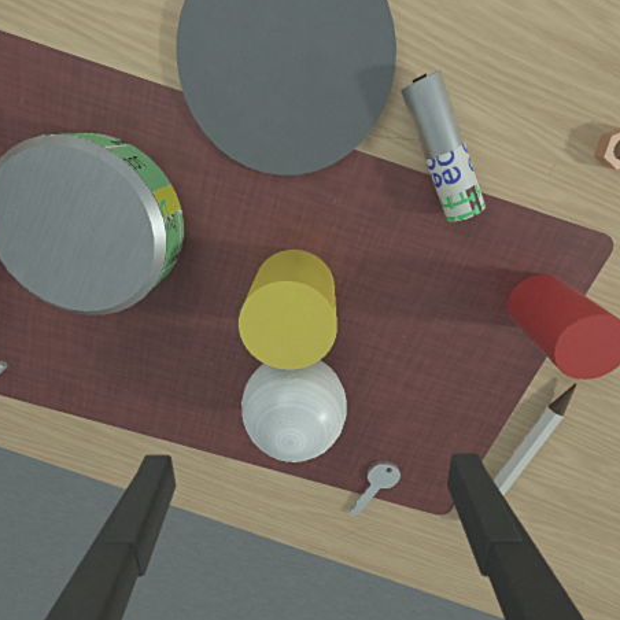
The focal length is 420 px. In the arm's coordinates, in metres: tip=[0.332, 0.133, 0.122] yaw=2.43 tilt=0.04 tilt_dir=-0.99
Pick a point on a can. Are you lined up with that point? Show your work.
Can: at (82, 221)
Going straight down, the gripper lands at: (316, 330)
Gap right in the image ≈ -0.104 m
Gap up in the image ≈ 0.047 m
Image right, in the arm's axes = (cos(yaw), sin(yaw)) = (cos(2.43), sin(2.43)) = (-0.757, 0.653)
Image up, in the arm's axes = (-sin(yaw), cos(yaw)) = (-0.653, -0.757)
Move = gap right × image right + gap up × image up = -0.104 × (-0.757, 0.653) + 0.047 × (-0.653, -0.757) = (0.048, -0.103) m
Target = tip + move = (0.332, 0.133) + (0.048, -0.103) = (0.380, 0.030) m
Length of the move = √(0.048² + (-0.103)²) = 0.114 m
Lined up (within 0.02 m)? 0.114 ≥ 0.02, so no
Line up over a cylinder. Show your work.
Cylinder: at (290, 312)
Going straight down, the gripper lands at: (316, 330)
Gap right in the image ≈ -0.011 m
Gap up in the image ≈ 0.009 m
Image right, in the arm's axes = (cos(yaw), sin(yaw)) = (cos(2.43), sin(2.43)) = (-0.757, 0.653)
Image up, in the arm's axes = (-sin(yaw), cos(yaw)) = (-0.653, -0.757)
Move = gap right × image right + gap up × image up = -0.011 × (-0.757, 0.653) + 0.009 × (-0.653, -0.757) = (0.002, -0.014) m
Target = tip + move = (0.332, 0.133) + (0.002, -0.014) = (0.334, 0.119) m
Length of the move = √(0.002² + (-0.014)²) = 0.014 m
Lined up before the move (within 0.02 m)? 0.014 < 0.02, so yes
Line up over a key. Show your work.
Key: at (377, 482)
Going straight down, the gripper lands at: (316, 330)
Gap right in the image ≈ 0.040 m
Gap up in the image ≈ -0.136 m
Image right, in the arm's axes = (cos(yaw), sin(yaw)) = (cos(2.43), sin(2.43)) = (-0.757, 0.653)
Image up, in the arm's axes = (-sin(yaw), cos(yaw)) = (-0.653, -0.757)
Move = gap right × image right + gap up × image up = 0.040 × (-0.757, 0.653) + (-0.136) × (-0.653, -0.757) = (0.059, 0.129) m
Target = tip + move = (0.332, 0.133) + (0.059, 0.129) = (0.391, 0.262) m
Length of the move = √(0.059² + 0.129²) = 0.142 m
Lined up before the move (within 0.02 m)? 0.142 ≥ 0.02, so no
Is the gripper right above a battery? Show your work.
Battery: at (443, 146)
Going straight down, the gripper lands at: (316, 330)
Gap right in the image ≈ 0.057 m
Gap up in the image ≈ 0.075 m
Image right, in the arm's axes = (cos(yaw), sin(yaw)) = (cos(2.43), sin(2.43)) = (-0.757, 0.653)
Image up, in the arm's axes = (-sin(yaw), cos(yaw)) = (-0.653, -0.757)
Move = gap right × image right + gap up × image up = 0.057 × (-0.757, 0.653) + 0.075 × (-0.653, -0.757) = (-0.092, -0.020) m
Target = tip + move = (0.332, 0.133) + (-0.092, -0.020) = (0.240, 0.113) m
Length of the move = √((-0.092)² + (-0.020)²) = 0.094 m
Lined up (within 0.02 m)? 0.094 ≥ 0.02, so no
